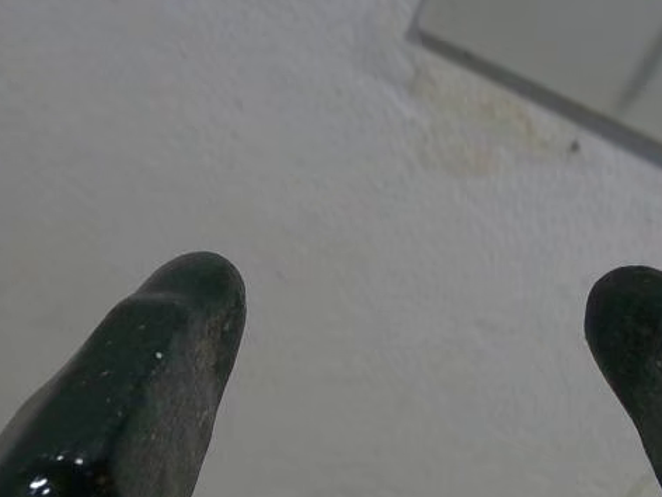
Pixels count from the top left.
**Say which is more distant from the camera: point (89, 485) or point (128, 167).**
point (128, 167)

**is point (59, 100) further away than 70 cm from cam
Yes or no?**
no

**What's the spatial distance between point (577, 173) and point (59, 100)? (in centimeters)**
~25.8 cm

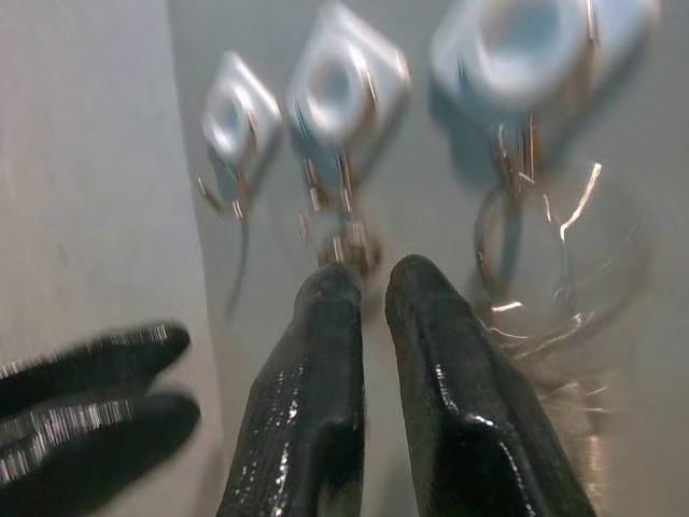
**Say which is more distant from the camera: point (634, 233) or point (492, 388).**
point (634, 233)

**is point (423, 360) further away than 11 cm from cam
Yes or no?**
no

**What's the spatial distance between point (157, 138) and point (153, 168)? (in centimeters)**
~1.8 cm

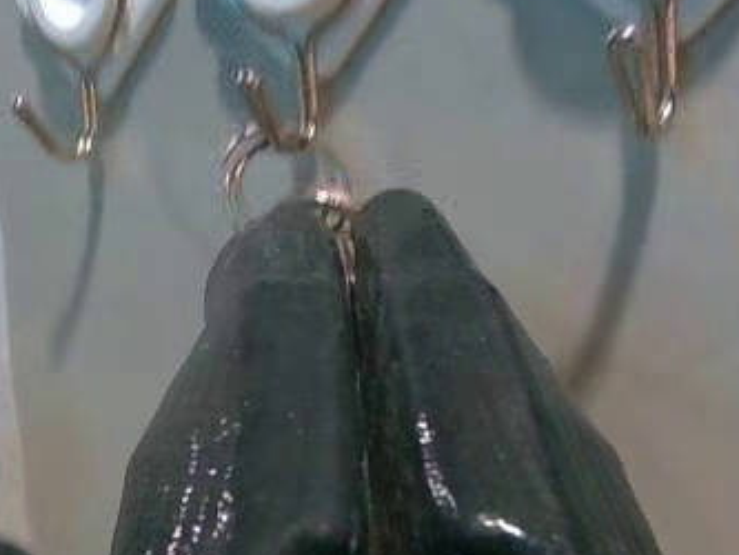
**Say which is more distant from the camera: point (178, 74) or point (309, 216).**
point (178, 74)

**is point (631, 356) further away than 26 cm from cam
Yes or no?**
no

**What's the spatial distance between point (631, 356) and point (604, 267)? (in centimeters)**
~1.3 cm

